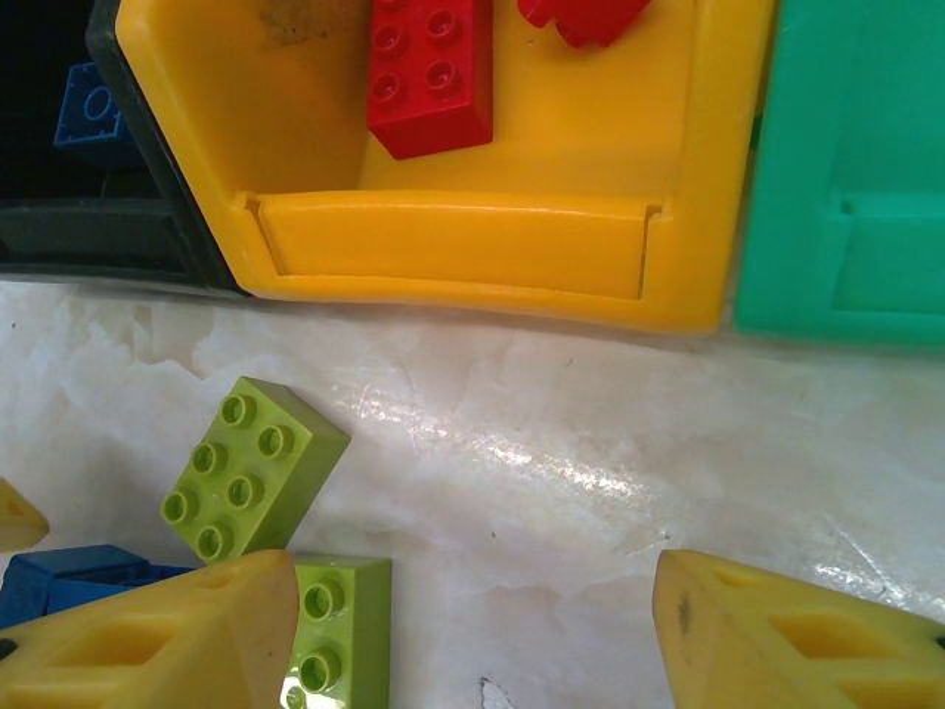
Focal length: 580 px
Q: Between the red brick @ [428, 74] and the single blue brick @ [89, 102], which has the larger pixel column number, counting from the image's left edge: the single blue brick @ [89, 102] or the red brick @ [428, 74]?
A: the red brick
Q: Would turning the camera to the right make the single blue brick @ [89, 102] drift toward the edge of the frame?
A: yes
